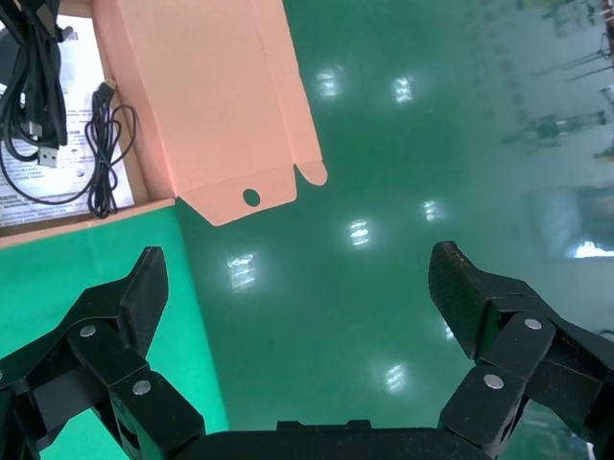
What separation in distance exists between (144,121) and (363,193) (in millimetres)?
449

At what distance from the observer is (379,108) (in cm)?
88.2

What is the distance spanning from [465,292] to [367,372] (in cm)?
65.2

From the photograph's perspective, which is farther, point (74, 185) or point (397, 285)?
point (397, 285)

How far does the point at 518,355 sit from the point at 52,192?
429mm

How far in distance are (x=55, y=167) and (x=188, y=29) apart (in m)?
0.22

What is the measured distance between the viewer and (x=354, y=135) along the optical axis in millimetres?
798

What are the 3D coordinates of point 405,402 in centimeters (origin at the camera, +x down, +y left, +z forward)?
(32.7, -18.5, 80.7)

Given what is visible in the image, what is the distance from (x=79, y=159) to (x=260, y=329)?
311mm

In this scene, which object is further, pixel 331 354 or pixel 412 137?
pixel 412 137

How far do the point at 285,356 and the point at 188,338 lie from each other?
165 mm

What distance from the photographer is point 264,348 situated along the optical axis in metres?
0.57

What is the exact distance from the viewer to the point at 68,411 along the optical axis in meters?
0.09

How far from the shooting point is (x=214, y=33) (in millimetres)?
496

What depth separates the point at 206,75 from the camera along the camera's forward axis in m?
0.48

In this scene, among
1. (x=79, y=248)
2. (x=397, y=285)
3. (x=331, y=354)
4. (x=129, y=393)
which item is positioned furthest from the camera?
(x=397, y=285)

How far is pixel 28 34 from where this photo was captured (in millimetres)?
355

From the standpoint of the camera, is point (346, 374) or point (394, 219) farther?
point (394, 219)

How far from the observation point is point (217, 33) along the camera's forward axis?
498 mm

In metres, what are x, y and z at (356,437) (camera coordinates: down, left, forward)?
(0.034, -0.008, 0.069)

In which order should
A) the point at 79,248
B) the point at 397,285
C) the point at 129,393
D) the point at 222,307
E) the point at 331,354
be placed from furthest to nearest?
the point at 397,285 > the point at 331,354 > the point at 222,307 > the point at 79,248 > the point at 129,393

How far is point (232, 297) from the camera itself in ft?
1.77

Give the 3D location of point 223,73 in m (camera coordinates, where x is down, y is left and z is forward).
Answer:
(-0.189, 0.102, 0.497)
